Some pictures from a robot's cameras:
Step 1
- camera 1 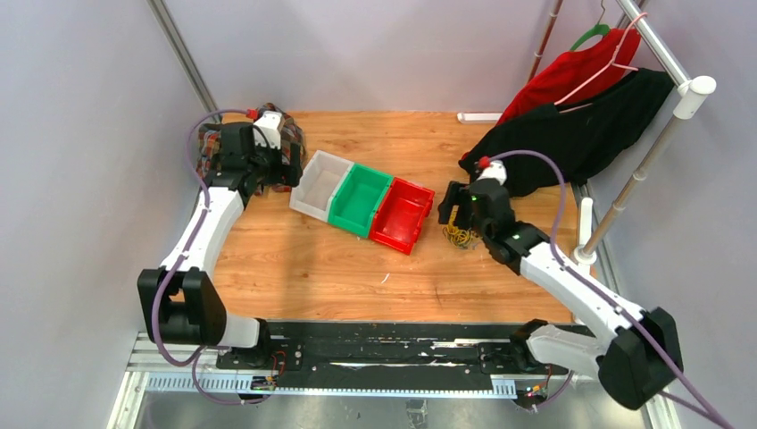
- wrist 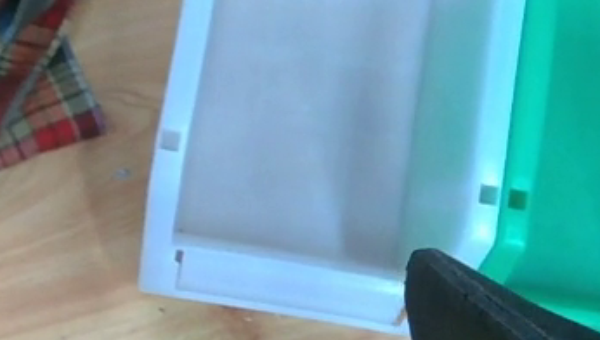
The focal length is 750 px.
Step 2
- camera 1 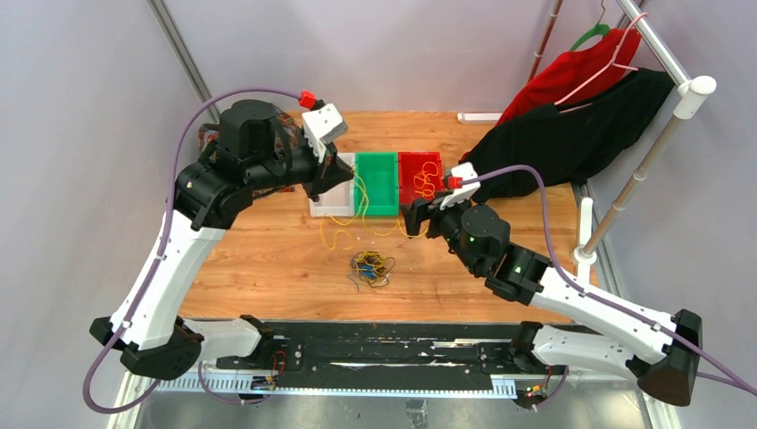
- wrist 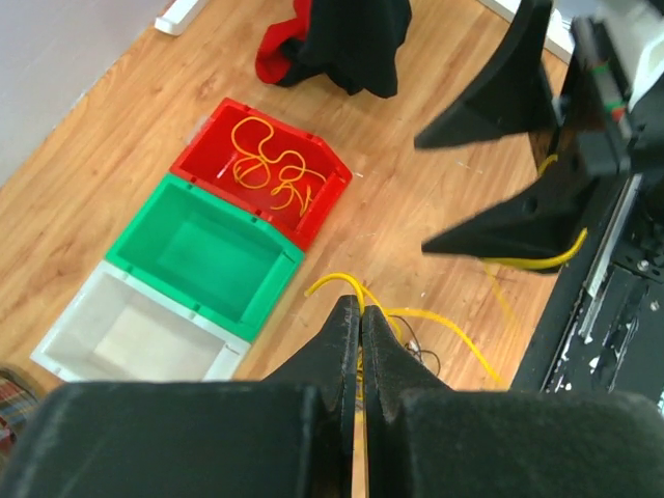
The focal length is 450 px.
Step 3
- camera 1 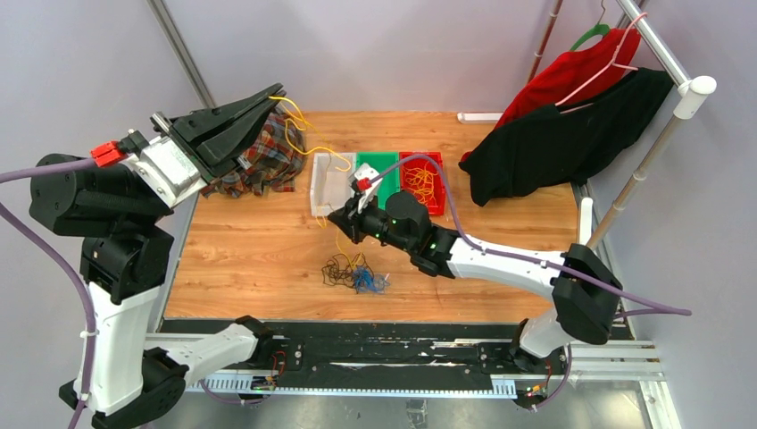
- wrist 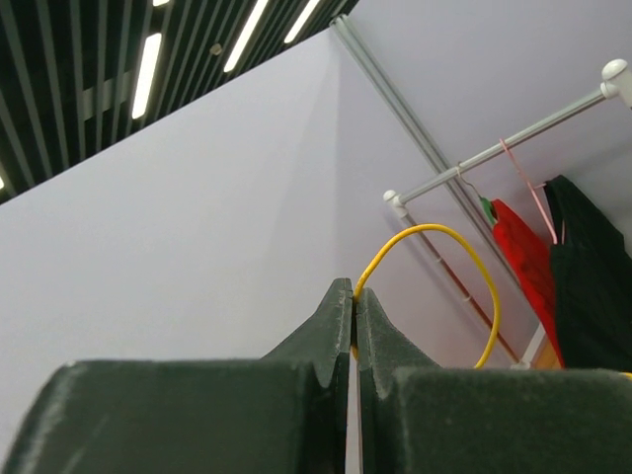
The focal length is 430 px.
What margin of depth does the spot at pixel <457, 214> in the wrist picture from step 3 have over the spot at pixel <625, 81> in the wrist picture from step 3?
Approximately 0.521 meters.
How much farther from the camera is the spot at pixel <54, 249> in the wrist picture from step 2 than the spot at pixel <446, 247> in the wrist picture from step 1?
0.314 meters.
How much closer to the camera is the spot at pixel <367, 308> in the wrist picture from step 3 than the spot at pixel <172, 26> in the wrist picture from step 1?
0.219 meters.
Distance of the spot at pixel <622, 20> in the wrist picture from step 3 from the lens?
Approximately 0.615 meters.
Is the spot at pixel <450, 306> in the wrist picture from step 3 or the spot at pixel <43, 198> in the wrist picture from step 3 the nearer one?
The spot at pixel <43, 198> in the wrist picture from step 3.
